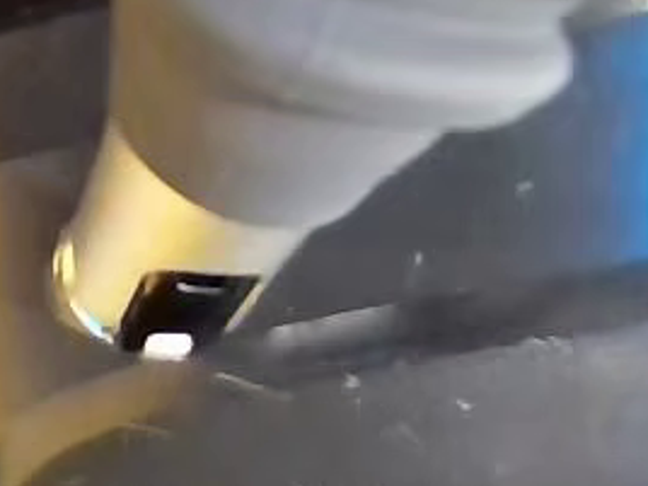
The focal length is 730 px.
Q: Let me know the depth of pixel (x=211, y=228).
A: 0.067m
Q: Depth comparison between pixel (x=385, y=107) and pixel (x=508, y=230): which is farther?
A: pixel (x=508, y=230)
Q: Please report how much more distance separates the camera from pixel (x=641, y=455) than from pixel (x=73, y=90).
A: 0.023m
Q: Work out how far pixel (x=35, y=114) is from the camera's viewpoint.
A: 0.087m
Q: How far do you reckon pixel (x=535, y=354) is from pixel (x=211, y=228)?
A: 0.052m
